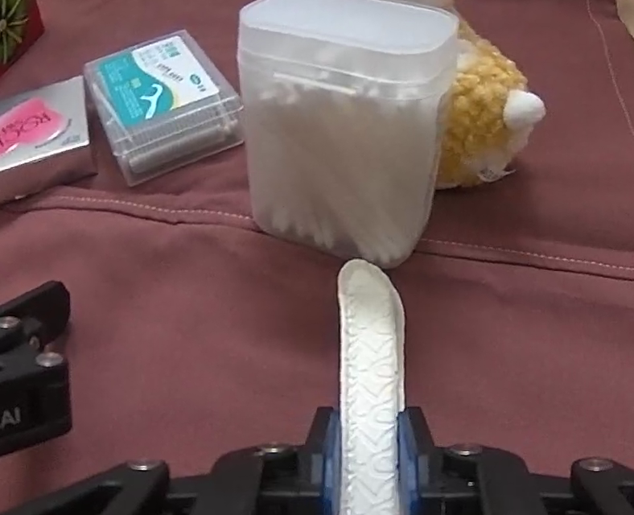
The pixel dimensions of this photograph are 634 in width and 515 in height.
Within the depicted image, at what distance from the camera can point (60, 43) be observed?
0.34 metres

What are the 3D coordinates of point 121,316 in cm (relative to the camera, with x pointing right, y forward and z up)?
(-6.9, 20.3, -2.0)

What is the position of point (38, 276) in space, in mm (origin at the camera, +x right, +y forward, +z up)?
(-109, 216, -6)

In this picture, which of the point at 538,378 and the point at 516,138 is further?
the point at 516,138

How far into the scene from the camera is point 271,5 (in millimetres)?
179

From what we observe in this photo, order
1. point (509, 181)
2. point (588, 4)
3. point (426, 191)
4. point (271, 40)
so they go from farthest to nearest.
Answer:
1. point (588, 4)
2. point (509, 181)
3. point (426, 191)
4. point (271, 40)

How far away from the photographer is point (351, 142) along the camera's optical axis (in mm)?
179

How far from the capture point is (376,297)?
0.18 metres

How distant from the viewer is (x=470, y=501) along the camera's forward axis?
0.09 metres

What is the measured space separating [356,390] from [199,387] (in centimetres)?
6.0

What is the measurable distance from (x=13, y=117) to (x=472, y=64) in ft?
0.69

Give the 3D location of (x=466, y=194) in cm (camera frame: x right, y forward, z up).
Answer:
(5.8, 22.9, 2.5)

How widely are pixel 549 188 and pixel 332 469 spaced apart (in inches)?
6.61

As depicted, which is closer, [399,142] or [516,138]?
[399,142]

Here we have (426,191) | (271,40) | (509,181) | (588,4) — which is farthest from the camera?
(588,4)

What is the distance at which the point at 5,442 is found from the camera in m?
0.12

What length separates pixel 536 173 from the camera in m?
0.23

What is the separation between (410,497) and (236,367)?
0.321 feet

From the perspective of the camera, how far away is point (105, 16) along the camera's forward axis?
35.1 centimetres

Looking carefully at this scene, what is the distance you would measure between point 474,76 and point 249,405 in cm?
13.5

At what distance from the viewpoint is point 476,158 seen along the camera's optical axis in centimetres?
21.0

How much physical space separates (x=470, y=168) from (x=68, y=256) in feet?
0.51
